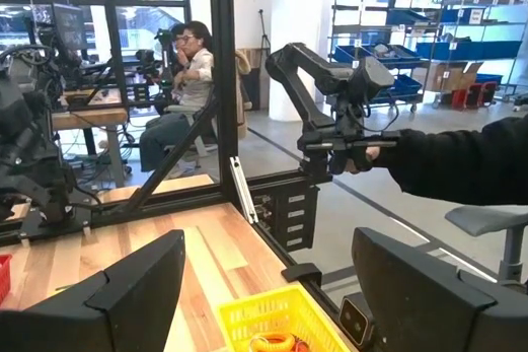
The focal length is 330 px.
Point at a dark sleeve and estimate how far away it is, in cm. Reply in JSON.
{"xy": [458, 166], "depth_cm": 53.1}
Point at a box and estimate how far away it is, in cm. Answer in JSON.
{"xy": [451, 76], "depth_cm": 486.1}
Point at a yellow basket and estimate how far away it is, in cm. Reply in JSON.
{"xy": [283, 309], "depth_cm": 41.2}
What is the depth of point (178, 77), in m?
2.221
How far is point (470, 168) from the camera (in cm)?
52.6
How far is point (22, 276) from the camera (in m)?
0.529
